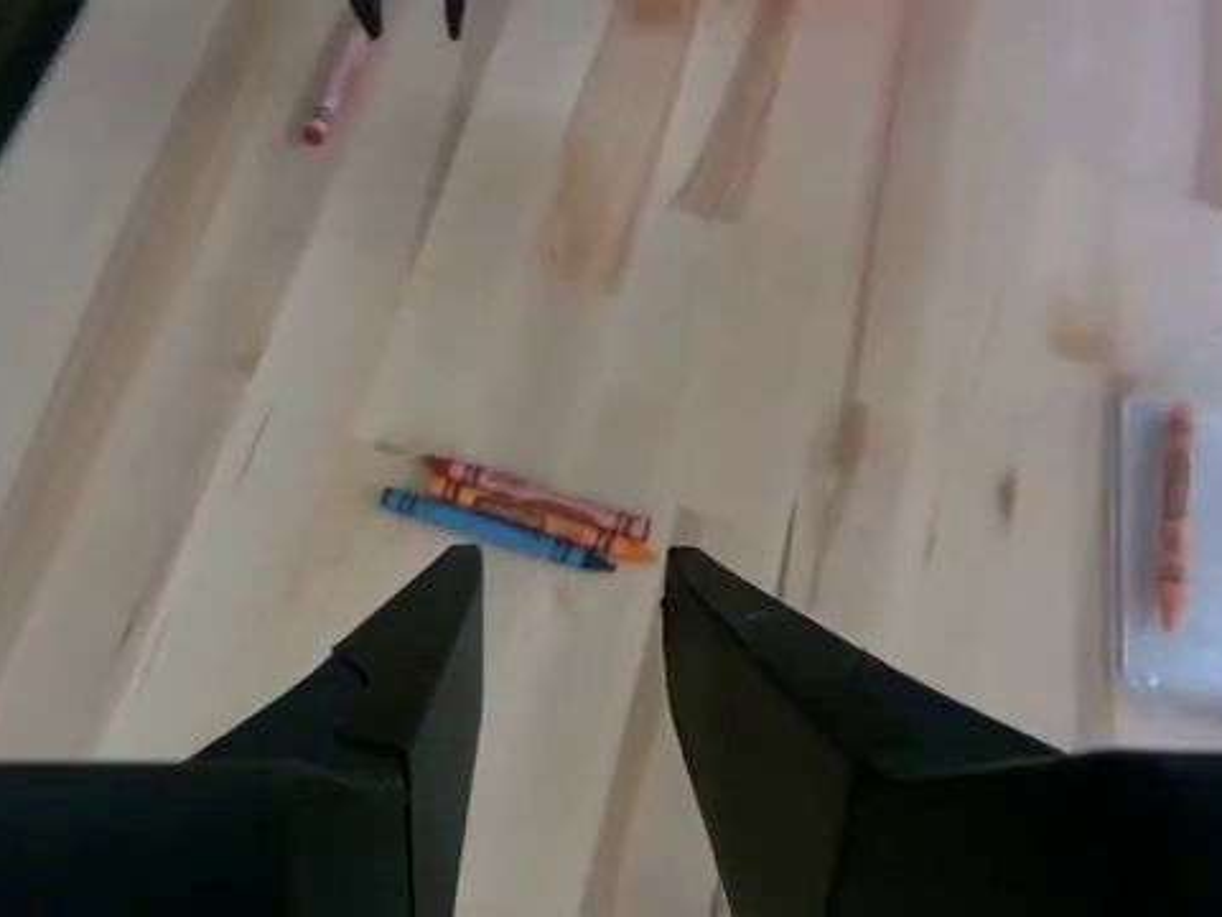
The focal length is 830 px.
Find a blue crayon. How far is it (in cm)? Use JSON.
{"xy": [400, 505], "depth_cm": 31.5}
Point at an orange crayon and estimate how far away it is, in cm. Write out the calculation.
Pixel: (1182, 419)
Opposite edges: (1172, 628), (1177, 403)
Size in the image = sqrt((1177 - 1172)**2 + (628 - 403)**2) = 225 px
True size ~ 9.5 cm
Distance from the camera = focal length * true size / size in the image = 830 * 9.5 / 225 = 35.0 cm
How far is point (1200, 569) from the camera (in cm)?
32.6
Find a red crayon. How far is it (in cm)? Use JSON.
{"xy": [462, 472], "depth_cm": 31.9}
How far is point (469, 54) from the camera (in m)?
0.383
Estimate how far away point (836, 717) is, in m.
0.065
